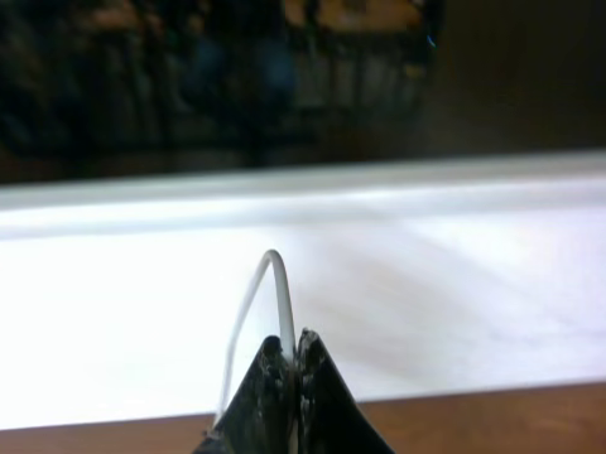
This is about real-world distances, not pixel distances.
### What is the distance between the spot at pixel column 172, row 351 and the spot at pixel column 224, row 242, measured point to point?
Somewhere around 0.185 meters.

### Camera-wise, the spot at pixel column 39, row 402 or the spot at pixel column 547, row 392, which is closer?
The spot at pixel column 39, row 402 is the nearer one.

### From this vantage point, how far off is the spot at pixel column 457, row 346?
0.556 meters or so.

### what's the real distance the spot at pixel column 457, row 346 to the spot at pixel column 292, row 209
Straight line: 0.327 meters.

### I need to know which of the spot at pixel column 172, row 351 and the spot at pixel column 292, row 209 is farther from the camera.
My answer is the spot at pixel column 172, row 351.

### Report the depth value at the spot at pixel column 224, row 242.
Around 0.391 meters.

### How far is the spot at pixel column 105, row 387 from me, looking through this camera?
It's 0.519 meters away.

